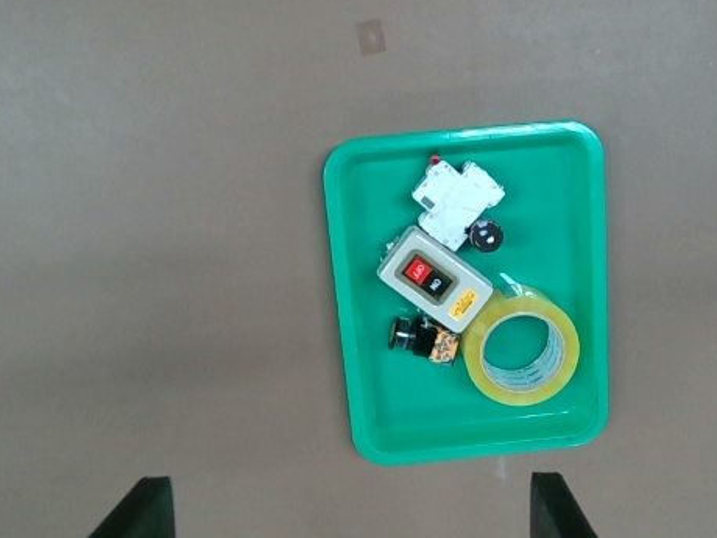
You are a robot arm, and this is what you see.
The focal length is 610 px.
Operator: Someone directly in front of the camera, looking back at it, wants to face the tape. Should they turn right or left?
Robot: left
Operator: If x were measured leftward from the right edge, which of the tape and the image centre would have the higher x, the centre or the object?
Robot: the centre
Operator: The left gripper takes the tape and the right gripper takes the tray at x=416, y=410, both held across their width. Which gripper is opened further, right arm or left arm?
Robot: right arm
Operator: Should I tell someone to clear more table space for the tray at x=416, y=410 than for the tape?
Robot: yes
